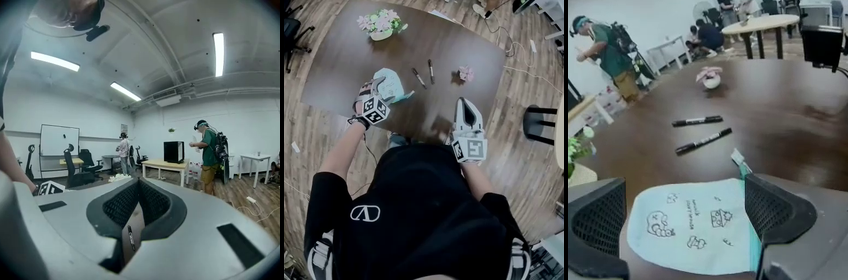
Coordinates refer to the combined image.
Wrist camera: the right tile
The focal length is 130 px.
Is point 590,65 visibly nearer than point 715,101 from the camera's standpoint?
No

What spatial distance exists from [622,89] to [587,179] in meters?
1.490

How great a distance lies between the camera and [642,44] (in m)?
2.559

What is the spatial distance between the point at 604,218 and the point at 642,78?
343.2cm

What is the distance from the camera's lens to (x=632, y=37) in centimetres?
230.2

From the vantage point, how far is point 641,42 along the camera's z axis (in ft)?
8.273

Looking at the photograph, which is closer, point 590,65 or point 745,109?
point 745,109

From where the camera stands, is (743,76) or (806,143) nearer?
(806,143)

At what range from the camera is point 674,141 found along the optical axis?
0.359 metres

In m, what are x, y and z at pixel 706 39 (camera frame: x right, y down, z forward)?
(0.026, -2.551, 2.845)

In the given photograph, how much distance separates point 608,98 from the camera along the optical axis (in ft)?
7.008

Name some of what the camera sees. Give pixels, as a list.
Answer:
- pencil pouch [692,228]

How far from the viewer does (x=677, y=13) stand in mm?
2854

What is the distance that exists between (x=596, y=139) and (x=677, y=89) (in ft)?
1.424

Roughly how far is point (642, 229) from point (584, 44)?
3454 mm

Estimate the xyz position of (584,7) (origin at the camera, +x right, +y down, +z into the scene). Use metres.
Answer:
(-2.497, -2.625, 1.182)

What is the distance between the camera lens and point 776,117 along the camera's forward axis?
321 millimetres

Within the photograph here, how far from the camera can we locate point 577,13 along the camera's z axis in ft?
3.782
